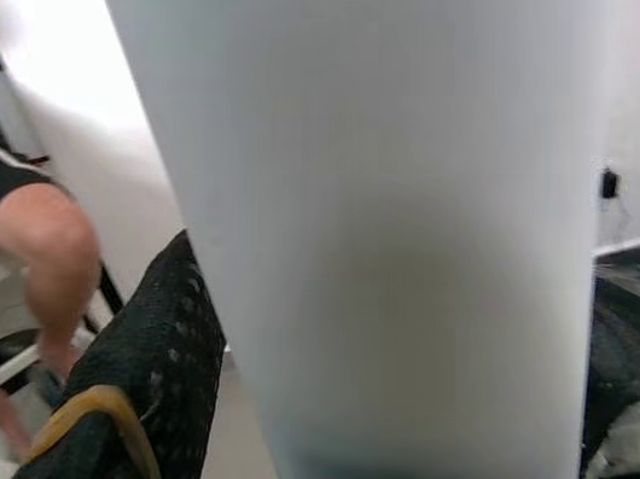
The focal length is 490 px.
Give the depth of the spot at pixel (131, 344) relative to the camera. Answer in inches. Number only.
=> 2.4
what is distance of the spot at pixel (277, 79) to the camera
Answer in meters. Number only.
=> 0.042
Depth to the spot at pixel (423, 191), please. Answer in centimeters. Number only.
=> 4.6
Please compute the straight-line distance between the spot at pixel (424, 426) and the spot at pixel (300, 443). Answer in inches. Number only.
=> 0.6
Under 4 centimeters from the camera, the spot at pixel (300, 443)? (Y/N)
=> N
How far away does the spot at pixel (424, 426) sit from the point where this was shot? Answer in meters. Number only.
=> 0.055
